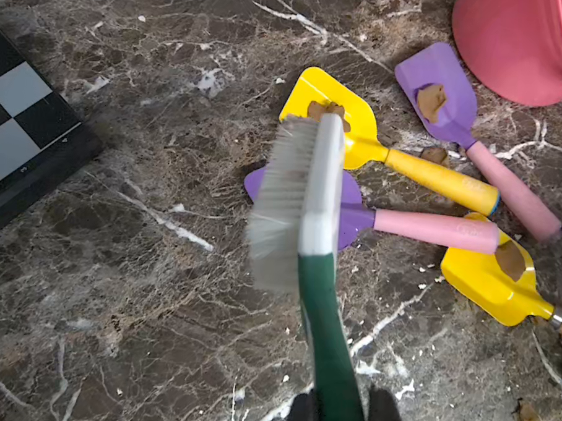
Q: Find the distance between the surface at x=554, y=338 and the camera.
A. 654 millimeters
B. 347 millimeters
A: B
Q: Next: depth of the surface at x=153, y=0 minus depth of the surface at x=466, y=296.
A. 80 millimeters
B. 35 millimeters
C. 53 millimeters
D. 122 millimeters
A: C
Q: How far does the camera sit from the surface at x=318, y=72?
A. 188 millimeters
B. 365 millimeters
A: B
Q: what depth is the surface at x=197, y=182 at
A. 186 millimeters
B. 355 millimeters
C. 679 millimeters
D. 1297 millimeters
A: B
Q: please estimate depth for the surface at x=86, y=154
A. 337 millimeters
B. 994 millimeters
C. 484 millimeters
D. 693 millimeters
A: A
